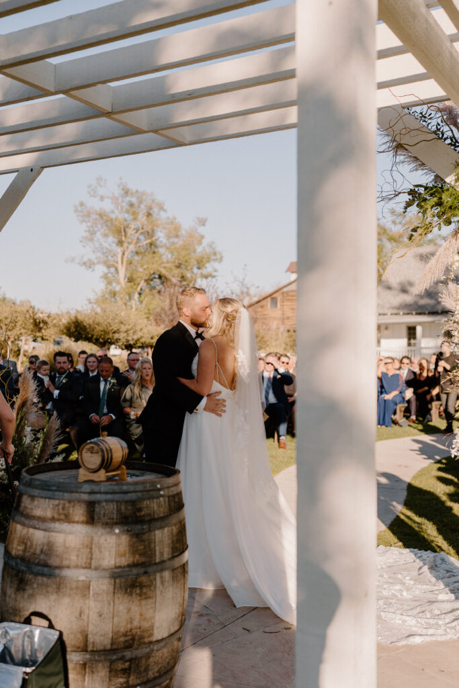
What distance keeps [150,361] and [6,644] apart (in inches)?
294

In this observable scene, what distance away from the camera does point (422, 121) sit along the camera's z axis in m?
4.65

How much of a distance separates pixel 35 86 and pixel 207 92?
126 centimetres

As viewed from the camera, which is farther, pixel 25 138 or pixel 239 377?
pixel 25 138

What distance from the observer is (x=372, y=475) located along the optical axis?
2.02m

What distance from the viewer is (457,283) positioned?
527 cm

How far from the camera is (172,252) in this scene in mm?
51875

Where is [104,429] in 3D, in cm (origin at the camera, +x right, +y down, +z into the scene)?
(-191, 131, 975)

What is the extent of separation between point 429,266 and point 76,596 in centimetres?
333

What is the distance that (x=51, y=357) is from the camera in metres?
21.6

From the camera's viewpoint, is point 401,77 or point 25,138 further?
point 25,138

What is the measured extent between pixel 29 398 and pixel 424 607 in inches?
152

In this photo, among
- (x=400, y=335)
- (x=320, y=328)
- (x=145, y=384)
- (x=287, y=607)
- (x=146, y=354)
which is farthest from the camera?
(x=400, y=335)

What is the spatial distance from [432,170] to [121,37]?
2375mm

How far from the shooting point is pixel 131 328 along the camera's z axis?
118 feet

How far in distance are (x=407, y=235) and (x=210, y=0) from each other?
2.13m

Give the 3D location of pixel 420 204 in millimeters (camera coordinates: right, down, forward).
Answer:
(1383, -1011, 4637)

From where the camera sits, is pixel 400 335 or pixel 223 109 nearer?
pixel 223 109

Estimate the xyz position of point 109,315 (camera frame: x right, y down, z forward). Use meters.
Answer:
(-6.71, -1.60, 35.88)

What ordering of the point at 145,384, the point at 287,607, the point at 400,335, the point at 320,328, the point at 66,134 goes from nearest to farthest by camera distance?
the point at 320,328 → the point at 287,607 → the point at 66,134 → the point at 145,384 → the point at 400,335

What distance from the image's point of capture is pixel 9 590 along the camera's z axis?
7.84 feet

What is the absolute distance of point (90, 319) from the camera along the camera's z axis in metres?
35.6

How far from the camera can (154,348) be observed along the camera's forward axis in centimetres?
504
